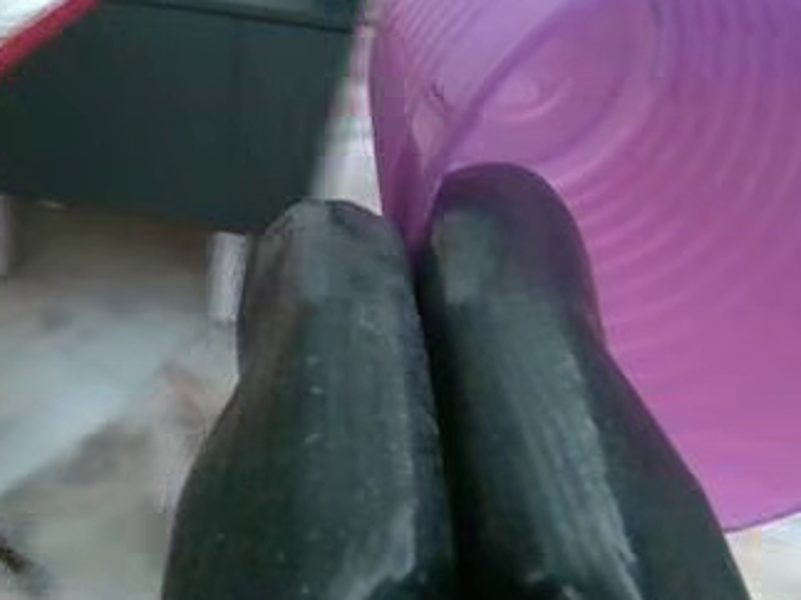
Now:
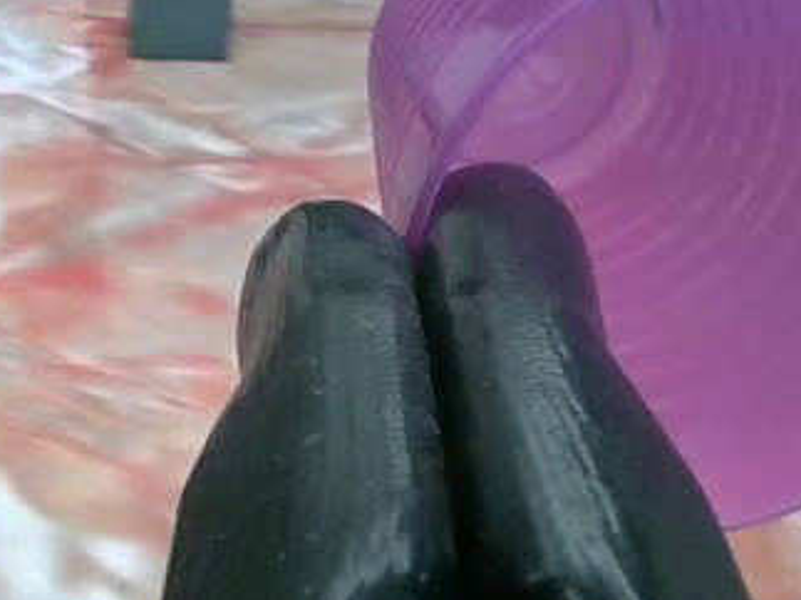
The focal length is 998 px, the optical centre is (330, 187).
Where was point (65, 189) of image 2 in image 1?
hidden
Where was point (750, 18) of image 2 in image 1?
moved
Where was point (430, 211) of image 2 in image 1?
on the gripper
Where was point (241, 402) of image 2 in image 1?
on the gripper
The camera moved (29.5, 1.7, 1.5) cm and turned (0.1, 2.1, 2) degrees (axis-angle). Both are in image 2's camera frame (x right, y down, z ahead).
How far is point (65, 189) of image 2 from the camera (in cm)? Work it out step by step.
In image 1: hidden, so can't triangulate
Depth ≈ 47.4 cm
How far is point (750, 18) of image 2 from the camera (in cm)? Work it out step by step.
In image 1: it moved, so can't triangulate
Depth ≈ 15.3 cm
